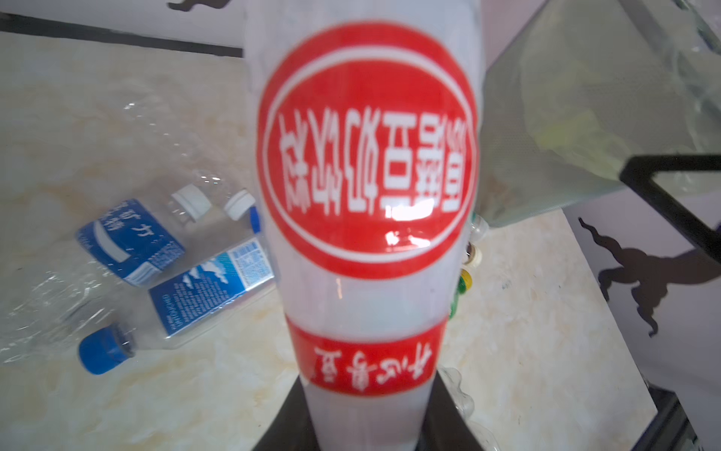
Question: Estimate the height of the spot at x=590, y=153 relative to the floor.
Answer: 20.8 centimetres.

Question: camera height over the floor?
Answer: 31.4 centimetres.

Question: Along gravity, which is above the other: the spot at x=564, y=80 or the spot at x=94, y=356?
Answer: The spot at x=564, y=80.

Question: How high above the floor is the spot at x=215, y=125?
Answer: 0.0 centimetres.

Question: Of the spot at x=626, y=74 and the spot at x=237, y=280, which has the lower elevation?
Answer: The spot at x=237, y=280.

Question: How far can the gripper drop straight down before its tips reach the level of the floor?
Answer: 21.5 centimetres.

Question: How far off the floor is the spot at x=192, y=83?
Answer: 0.0 centimetres.

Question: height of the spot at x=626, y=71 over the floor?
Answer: 25.9 centimetres.

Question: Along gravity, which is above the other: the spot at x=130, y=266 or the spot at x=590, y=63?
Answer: The spot at x=590, y=63.

